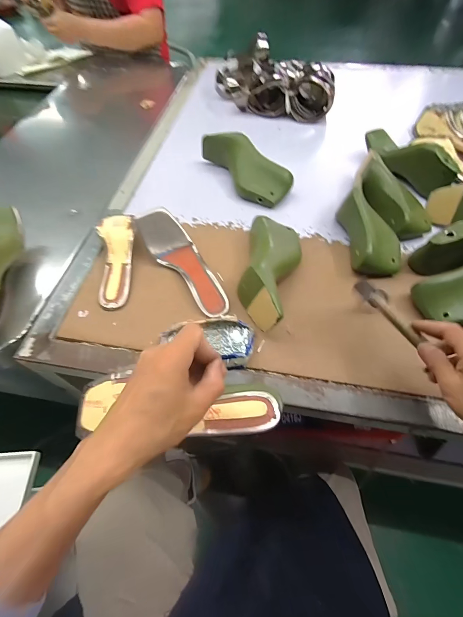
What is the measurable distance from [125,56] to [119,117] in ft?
0.699

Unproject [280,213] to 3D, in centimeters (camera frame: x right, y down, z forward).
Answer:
(10.1, -19.4, 61.0)

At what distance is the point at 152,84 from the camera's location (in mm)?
1239

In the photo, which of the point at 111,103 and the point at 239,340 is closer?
the point at 239,340

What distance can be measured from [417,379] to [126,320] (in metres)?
0.440

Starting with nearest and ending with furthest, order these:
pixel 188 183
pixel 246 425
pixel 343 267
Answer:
pixel 246 425, pixel 343 267, pixel 188 183

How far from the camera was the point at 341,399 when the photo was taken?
39.9 centimetres

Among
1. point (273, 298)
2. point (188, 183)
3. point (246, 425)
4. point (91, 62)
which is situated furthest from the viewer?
point (91, 62)

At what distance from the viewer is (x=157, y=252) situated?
53.2 centimetres

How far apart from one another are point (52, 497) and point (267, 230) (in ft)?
1.497

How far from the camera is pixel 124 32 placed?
40.95 inches

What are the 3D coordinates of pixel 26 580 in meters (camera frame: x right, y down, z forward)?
(-0.132, 0.175, 0.191)

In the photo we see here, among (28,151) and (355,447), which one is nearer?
(355,447)

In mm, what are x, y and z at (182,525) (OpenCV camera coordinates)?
(-59, 261, 358)

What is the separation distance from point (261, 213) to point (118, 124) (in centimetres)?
105.3

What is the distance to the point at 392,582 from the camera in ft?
2.947

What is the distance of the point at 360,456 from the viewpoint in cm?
70.1

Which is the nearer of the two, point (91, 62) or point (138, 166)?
point (138, 166)

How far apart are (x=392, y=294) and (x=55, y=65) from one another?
1.359 metres

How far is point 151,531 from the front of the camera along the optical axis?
314 millimetres

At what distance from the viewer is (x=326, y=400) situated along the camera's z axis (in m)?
0.398

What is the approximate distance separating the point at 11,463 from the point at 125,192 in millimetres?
557

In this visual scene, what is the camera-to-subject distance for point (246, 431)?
321mm
